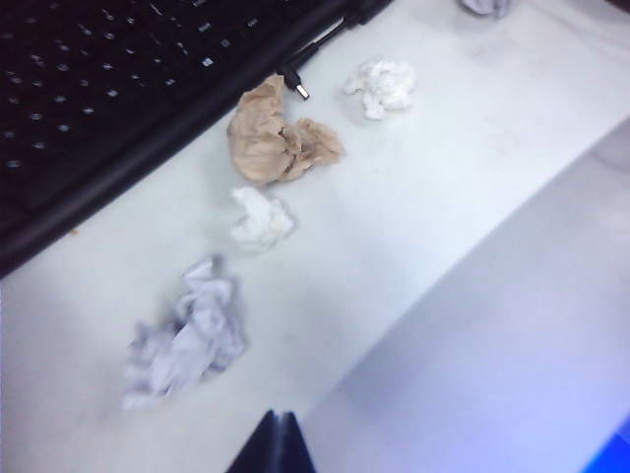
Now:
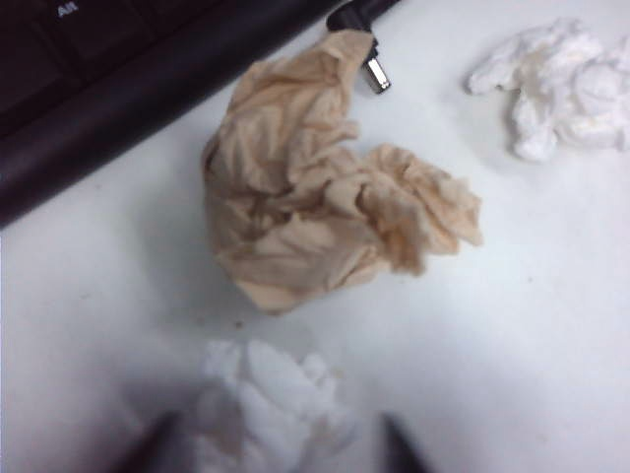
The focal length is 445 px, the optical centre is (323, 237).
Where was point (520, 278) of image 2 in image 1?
[371, 170]
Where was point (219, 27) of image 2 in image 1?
[230, 81]
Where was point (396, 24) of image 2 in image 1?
[311, 68]
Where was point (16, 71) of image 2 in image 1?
[152, 108]
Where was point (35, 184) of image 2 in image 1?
[162, 153]
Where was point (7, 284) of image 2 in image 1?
[153, 195]
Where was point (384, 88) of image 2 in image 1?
[306, 97]
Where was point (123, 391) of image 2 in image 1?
[204, 231]
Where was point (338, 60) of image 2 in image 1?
[272, 86]
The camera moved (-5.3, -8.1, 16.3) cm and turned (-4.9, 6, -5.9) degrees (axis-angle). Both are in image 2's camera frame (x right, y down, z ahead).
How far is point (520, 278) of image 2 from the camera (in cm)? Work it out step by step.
Same point in image 1: (371, 170)
Lens distortion: small
Corrected for the turn = (371, 170) rotated by (4.9, -6, 5.9) degrees = (333, 134)
Shift in x = 333 - 520 = -187 px
Pixels from centre = 333 - 323 = 10 px
Depth = (focal length * move right - pixels from centre * move ahead) / shift = (445 * (-5.3) - 10 * 16.3) / (-187) = (-2358.5 - 163) / (-187) = -2521.5 / (-187) = 13.5 cm
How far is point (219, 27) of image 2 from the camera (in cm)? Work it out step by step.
Same point in image 1: (230, 81)
Lens distortion: small
Corrected for the turn = (230, 81) rotated by (4.9, -6, 5.9) degrees = (196, 20)
Shift in x = 196 - 219 = -23 px
Pixels from centre = 196 - 323 = -127 px
Depth = (focal length * move right - pixels from centre * move ahead) / shift = (445 * (-5.3) - (-127) * 16.3) / (-23) = (-2358.5 - (-2070.1)) / (-23) = -288.4 / (-23) = 12.5 cm
